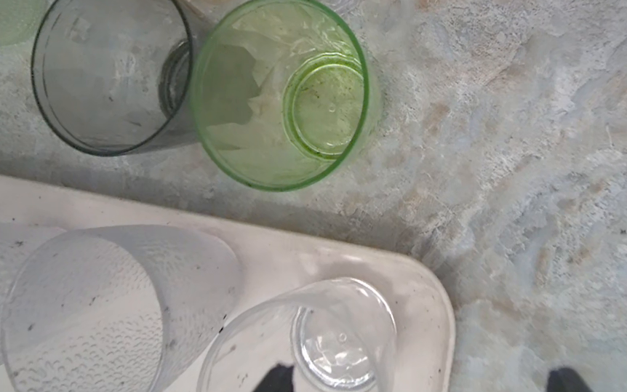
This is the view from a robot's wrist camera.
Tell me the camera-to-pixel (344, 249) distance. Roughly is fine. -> ~0.27 metres
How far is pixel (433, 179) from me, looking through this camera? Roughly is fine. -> ~0.26 metres
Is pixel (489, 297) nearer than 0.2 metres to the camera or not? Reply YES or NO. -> NO
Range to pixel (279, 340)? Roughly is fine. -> ~0.28 metres
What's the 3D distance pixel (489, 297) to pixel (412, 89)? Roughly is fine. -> ~0.11 metres
